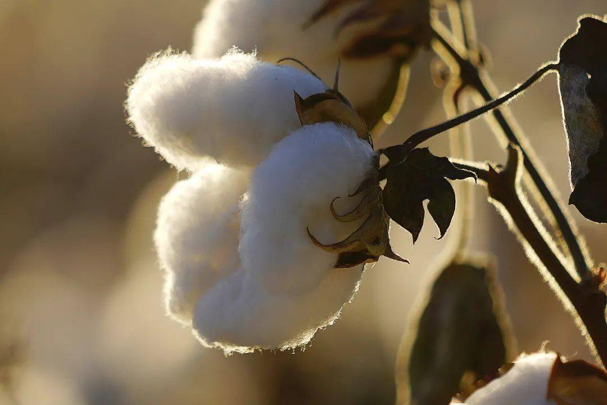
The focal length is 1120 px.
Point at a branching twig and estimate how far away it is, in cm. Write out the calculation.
Position in the image: (530, 167)
Opposite edges: (435, 22), (589, 275)
Size in the image = √((589 - 435)² + (275 - 22)²) = 296 px
Actual size ≈ 7.5 cm
Depth = focal length × actual size / size in the image = 1120 × 7.5 / 296 = 28.4 cm
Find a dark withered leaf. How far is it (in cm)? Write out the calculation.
Position in the image: (420, 189)
Opposite edges: (413, 241), (429, 151)
Size in the image = √((429 - 413)² + (241 - 151)²) = 91 px
Actual size ≈ 1.9 cm
Depth = focal length × actual size / size in the image = 1120 × 1.9 / 91 = 23.4 cm
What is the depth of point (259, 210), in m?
0.23
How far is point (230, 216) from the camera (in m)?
0.26
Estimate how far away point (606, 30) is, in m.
0.25
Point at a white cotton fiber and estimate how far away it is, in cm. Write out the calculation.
Position in the image: (285, 246)
Opposite edges: (244, 350), (339, 126)
Size in the image = √((339 - 244)² + (350 - 126)²) = 243 px
Actual size ≈ 5.2 cm
Depth = focal length × actual size / size in the image = 1120 × 5.2 / 243 = 24.0 cm
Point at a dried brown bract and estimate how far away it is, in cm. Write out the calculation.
Position in the image: (367, 232)
Opposite edges: (353, 266), (378, 157)
Size in the image = √((378 - 353)² + (266 - 157)²) = 112 px
Actual size ≈ 2.4 cm
Depth = focal length × actual size / size in the image = 1120 × 2.4 / 112 = 24.0 cm
